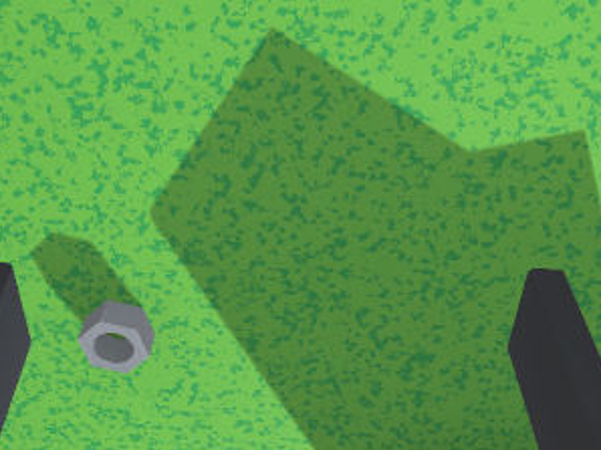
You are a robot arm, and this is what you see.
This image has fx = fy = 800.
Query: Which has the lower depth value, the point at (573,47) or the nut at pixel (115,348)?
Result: The point at (573,47) sits closer.
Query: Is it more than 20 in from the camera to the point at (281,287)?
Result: No.
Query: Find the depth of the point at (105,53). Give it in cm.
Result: Roughly 19.7 cm from the viewpoint.
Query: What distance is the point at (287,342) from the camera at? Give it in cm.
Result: Maybe 25.1 cm.
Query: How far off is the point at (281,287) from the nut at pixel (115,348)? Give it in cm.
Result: Around 5.7 cm, point to point.
